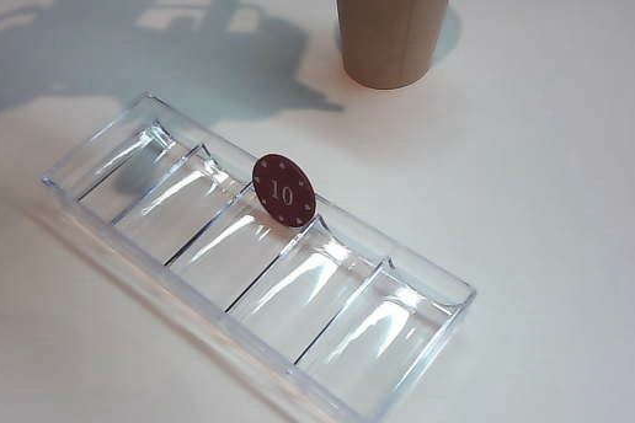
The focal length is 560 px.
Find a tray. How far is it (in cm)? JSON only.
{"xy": [339, 310], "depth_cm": 25.8}
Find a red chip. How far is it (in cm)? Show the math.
Position in the image: (282, 186)
Edge pixels: (260, 158), (308, 222)
Size in the image = √((308 - 260)² + (222 - 158)²) = 80 px
True size ≈ 3.8 cm
Distance from the camera = focal length · true size / size in the image = 560 · 3.8 / 80 = 26.6 cm
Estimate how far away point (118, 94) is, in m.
0.348
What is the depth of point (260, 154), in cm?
30.9
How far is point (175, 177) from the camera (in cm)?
30.8
